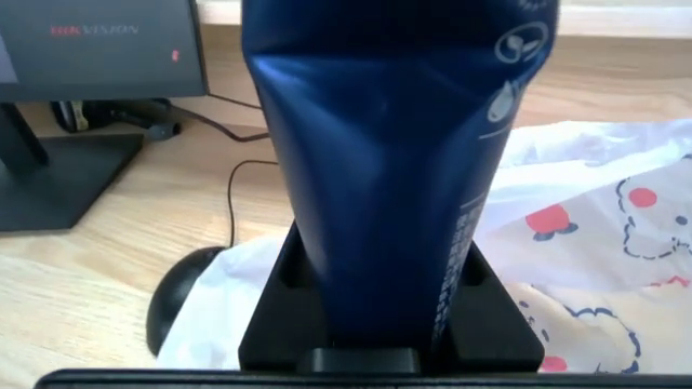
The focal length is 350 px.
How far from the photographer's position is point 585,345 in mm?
216

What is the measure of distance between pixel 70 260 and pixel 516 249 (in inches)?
13.87

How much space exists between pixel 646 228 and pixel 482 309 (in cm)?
17.0

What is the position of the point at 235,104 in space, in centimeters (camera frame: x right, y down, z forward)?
(-13.9, -11.4, 45.0)

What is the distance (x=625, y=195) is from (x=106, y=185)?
0.45 m

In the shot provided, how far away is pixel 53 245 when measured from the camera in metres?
0.31

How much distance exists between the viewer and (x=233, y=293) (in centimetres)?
18.4

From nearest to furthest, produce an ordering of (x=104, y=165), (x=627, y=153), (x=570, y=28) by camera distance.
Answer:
(x=627, y=153) < (x=570, y=28) < (x=104, y=165)

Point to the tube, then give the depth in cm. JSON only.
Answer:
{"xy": [400, 161], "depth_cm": 4.7}

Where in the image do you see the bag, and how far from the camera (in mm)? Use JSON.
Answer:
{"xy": [606, 239], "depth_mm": 203}

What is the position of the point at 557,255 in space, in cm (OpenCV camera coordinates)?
(13.6, 4.0, 22.6)

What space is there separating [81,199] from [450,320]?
0.40 metres

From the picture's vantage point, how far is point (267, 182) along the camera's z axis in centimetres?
38.8

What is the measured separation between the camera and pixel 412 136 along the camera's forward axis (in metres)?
0.04

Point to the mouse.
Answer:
(188,285)

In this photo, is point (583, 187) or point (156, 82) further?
point (156, 82)

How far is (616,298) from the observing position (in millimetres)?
207

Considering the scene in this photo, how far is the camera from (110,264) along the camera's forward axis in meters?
0.29

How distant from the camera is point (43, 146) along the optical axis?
17.12 inches

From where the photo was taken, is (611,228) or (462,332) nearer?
(462,332)
